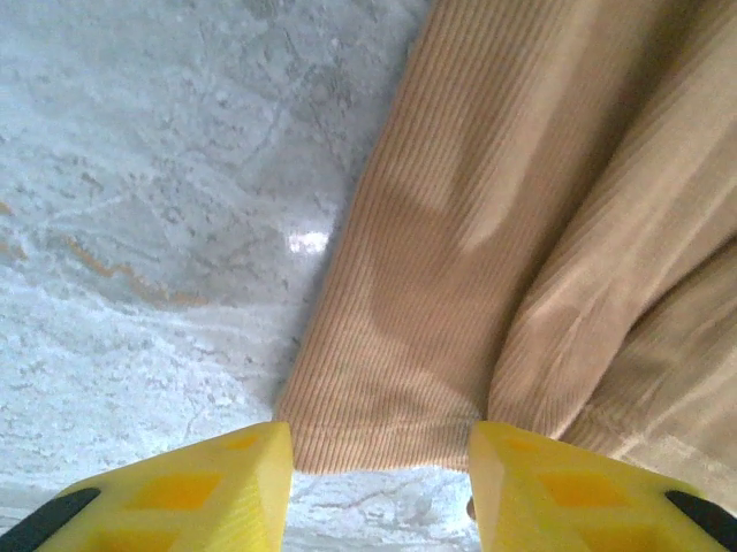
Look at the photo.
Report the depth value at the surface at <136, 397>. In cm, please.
Roughly 12.4 cm from the viewpoint.
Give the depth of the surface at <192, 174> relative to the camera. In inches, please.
Somewhere near 3.7 in.
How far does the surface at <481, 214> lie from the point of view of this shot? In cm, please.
It's 10.0 cm away.
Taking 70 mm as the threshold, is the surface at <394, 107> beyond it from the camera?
Yep.
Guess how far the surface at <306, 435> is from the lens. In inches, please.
Around 4.8 in.
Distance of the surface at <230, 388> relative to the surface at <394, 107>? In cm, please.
approx 8.7 cm
